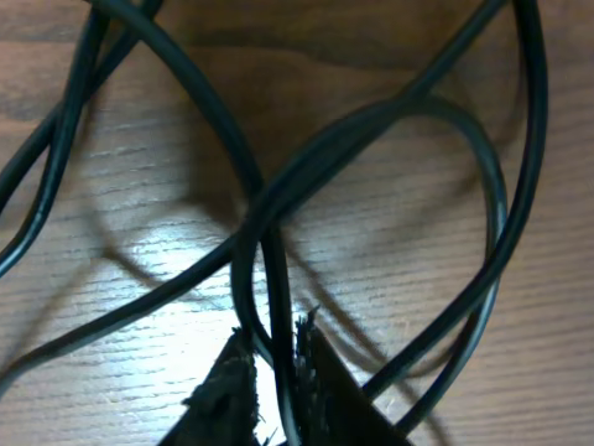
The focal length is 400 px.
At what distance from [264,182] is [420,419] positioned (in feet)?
0.335

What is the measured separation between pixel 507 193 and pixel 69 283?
0.449 ft

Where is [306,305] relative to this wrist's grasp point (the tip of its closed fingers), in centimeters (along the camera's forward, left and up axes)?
(3.6, -1.1, 0.8)

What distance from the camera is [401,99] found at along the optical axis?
0.366 feet

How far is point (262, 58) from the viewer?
0.106 meters

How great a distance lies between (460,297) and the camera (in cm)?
13.3

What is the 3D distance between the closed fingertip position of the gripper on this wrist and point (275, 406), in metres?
0.048

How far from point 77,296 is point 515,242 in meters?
0.136

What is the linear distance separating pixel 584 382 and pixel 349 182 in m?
0.114

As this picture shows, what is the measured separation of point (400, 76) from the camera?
11.1 centimetres

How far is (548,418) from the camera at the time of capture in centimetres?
15.4

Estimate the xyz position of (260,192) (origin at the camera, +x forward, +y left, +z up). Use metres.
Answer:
(0.110, 0.010, 0.008)

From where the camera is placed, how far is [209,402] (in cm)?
6.6

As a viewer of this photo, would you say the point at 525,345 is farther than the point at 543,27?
Yes

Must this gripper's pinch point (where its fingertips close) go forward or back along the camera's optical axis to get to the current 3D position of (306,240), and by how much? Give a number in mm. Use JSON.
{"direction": "forward", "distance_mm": 29}

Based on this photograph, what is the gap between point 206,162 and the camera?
4.45 inches

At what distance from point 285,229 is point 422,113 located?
51mm

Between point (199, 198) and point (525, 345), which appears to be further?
point (525, 345)

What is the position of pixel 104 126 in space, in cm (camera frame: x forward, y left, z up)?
(10.7, 5.3, 2.7)

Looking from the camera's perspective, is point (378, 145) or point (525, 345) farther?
point (525, 345)

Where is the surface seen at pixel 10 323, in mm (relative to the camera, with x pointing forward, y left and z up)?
(122, 93, -33)

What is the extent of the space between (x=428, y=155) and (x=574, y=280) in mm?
67

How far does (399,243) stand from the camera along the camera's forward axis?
12.7 cm

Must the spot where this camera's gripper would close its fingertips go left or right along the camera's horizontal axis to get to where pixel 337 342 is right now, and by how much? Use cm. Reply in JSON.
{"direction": "right", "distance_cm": 2.1}

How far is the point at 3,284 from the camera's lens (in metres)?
0.118
